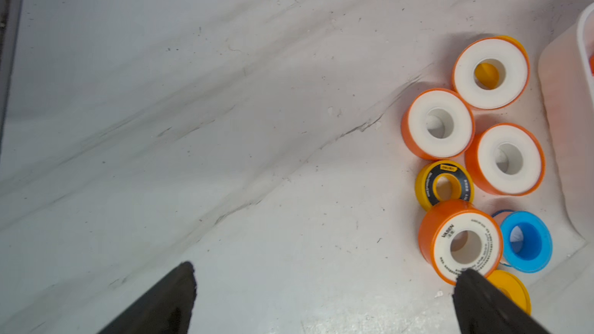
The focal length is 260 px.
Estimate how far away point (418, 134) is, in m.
0.267
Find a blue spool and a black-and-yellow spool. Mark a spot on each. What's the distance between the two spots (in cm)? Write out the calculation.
Blue spool: at (526, 240), depth ≈ 26.8 cm
Black-and-yellow spool: at (444, 185), depth ≈ 27.4 cm
Difference across the image ≈ 9.9 cm
Depth difference = 27.4 - 26.8 = 0.6 cm
Straight-line distance = sqrt(difference across the image^2 + depth difference^2) = sqrt(9.9^2 + 0.6^2) = 9.9 cm
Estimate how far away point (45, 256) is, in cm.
25.0
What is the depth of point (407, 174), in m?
0.283
